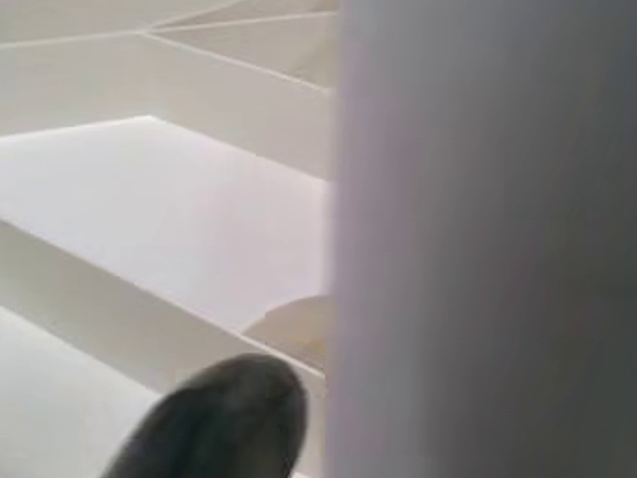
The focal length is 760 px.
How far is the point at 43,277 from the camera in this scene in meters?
0.171

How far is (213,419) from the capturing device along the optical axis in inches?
2.91

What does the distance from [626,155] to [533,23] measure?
1.1 centimetres

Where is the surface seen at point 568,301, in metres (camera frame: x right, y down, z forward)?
(0.019, 0.005, 0.055)

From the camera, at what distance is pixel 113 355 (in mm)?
162

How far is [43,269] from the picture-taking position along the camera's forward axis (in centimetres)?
17.1

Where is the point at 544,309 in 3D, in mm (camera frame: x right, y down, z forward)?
(17, 5, 56)

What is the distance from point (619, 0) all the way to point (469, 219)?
17 mm

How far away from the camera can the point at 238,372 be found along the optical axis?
86mm

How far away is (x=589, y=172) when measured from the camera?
52mm

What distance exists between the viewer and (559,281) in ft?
0.180

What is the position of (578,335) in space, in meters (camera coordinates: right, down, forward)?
(0.020, 0.007, 0.056)

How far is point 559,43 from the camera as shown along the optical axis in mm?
49

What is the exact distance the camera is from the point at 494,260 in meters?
0.054
